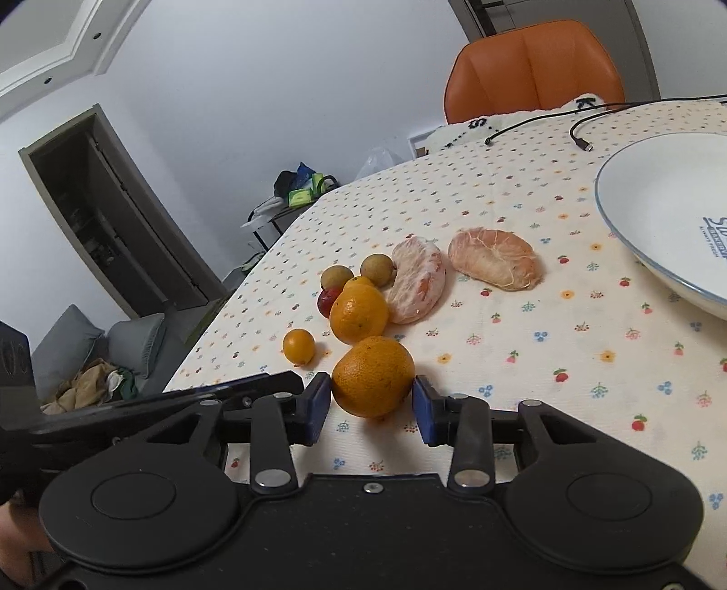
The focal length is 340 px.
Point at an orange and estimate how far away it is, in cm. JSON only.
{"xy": [372, 377], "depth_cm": 15.0}
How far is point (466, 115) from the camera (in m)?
0.744
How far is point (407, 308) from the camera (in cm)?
21.1
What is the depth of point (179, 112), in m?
1.789
